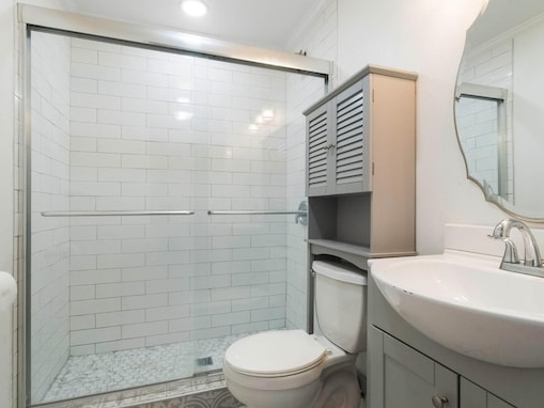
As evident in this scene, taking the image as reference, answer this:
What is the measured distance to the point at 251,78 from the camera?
243cm

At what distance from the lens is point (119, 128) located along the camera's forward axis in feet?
7.40

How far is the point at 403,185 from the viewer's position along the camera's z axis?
1188 millimetres

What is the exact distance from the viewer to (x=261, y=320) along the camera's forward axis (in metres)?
2.39

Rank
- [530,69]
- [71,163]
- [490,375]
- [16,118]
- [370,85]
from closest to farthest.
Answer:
1. [490,375]
2. [530,69]
3. [370,85]
4. [16,118]
5. [71,163]

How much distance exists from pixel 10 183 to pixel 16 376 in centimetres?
91

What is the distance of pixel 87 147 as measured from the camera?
86.0 inches

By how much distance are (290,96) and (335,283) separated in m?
1.66

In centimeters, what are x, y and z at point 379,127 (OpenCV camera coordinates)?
(43, -30, 116)

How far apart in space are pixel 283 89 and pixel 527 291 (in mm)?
2178

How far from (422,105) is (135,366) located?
224 centimetres

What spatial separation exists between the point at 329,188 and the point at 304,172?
741 mm

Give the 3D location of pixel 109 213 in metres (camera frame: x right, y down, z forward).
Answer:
(-1.03, 0.06, 1.92)

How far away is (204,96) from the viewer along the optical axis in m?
2.37

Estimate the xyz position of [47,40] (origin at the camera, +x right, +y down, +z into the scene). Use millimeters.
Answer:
(-1263, -926, 1739)

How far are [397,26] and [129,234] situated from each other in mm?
2141

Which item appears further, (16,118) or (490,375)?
(16,118)

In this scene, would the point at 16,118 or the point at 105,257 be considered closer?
the point at 16,118

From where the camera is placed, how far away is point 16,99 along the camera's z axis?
1.46 metres

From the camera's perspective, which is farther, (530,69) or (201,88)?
(201,88)

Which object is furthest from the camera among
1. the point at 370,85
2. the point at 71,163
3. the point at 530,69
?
the point at 71,163

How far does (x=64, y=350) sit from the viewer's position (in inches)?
78.5

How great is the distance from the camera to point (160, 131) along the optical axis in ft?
7.64
